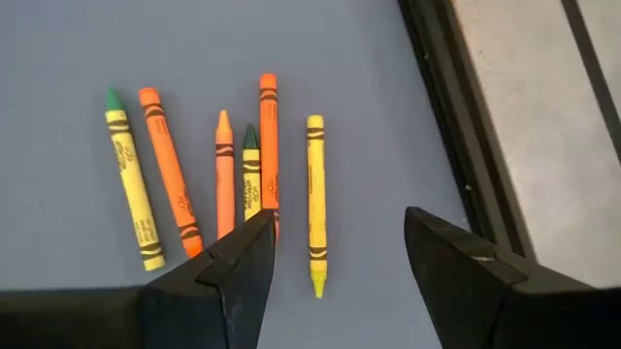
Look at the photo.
### Should a gripper that must stay clear of the yellow crayon at (x=315, y=146) avoid moving left from the orange crayon at (x=149, y=97), as seen by the camera?
[A] no
[B] yes
[A]

### In a left-right mirrored copy of the photo, which side of the yellow crayon at (x=315, y=146) is the orange crayon at (x=149, y=97) on, left or right?
[A] right
[B] left
[A]

